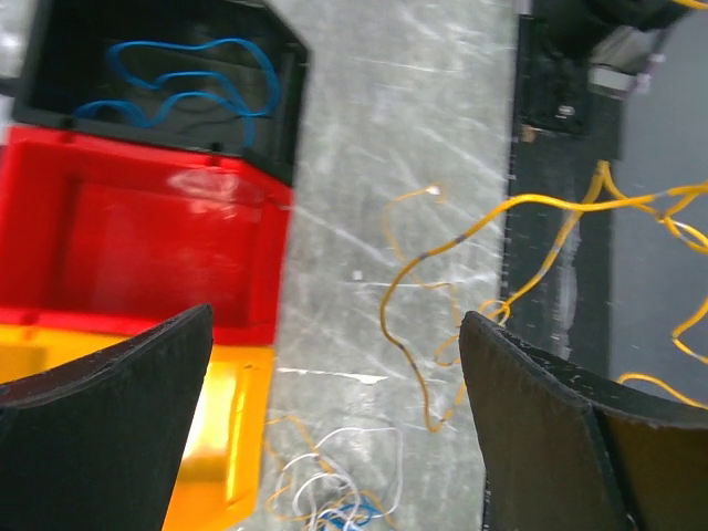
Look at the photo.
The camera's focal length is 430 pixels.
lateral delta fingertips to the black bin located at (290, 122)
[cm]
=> 4.5 left
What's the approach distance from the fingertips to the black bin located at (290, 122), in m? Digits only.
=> 0.220
